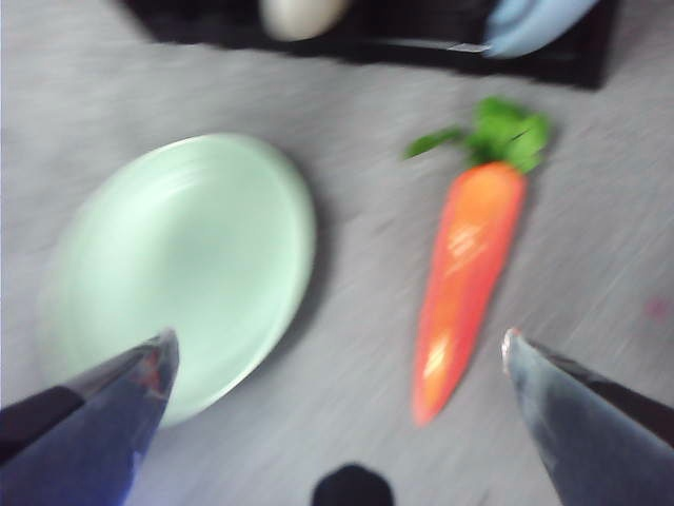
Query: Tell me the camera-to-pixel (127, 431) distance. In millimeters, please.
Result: 103 millimetres
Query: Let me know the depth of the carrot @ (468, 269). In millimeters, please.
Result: 257 millimetres
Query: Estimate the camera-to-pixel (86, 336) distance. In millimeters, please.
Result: 353 millimetres
